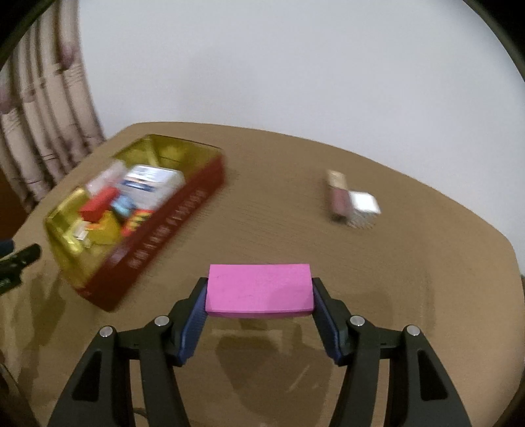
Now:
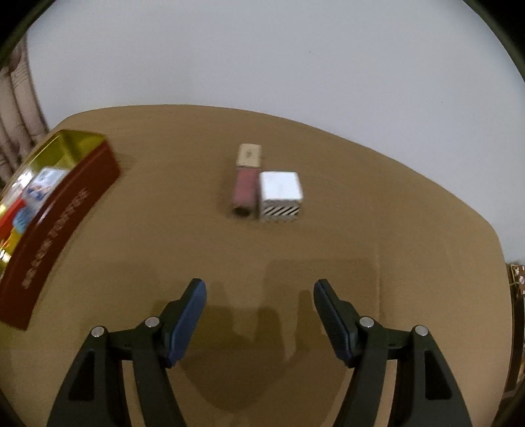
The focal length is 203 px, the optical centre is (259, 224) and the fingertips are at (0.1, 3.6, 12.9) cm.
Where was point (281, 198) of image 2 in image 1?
[368, 212]
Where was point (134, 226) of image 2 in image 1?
[251, 223]
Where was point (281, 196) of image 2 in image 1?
[367, 210]
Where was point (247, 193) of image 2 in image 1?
[343, 206]
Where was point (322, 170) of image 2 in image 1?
[387, 195]
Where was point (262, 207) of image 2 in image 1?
[354, 217]
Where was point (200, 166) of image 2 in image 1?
[299, 184]
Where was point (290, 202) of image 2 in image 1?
[373, 215]
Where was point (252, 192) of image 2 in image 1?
[346, 206]
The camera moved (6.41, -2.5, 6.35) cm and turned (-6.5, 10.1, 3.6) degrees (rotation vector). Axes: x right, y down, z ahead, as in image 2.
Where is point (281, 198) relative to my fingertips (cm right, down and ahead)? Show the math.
Same point in image 1: (368, 212)
Lens distortion: too large to triangulate
Estimated depth ≈ 14.7 cm
Right of the camera = (x − centre x) × depth / focal length = (281 − 259) × 14.7 / 203 = 1.6 cm
Down from the camera = (y − centre y) × depth / focal length = (198 − 224) × 14.7 / 203 = -1.9 cm
From the fingertips = (right, down, depth) − fingertips = (1.6, -1.9, 14.7) − (0.1, 3.6, 12.9) = (1.5, -5.5, 1.8) cm
If I closed now, would that point be between the fingertips? no
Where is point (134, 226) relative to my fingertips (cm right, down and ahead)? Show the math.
Same point in image 1: (251, 223)
Lens distortion: too large to triangulate
Estimated depth ≈ 15.4 cm
Right of the camera ≈ -11.1 cm
Down from the camera ≈ 0.2 cm
From the fingertips = (right, down, depth) − fingertips = (-11.1, 0.2, 15.4) − (0.1, 3.6, 12.9) = (-11.2, -3.4, 2.5) cm
If I closed now, would that point be between the fingertips? no
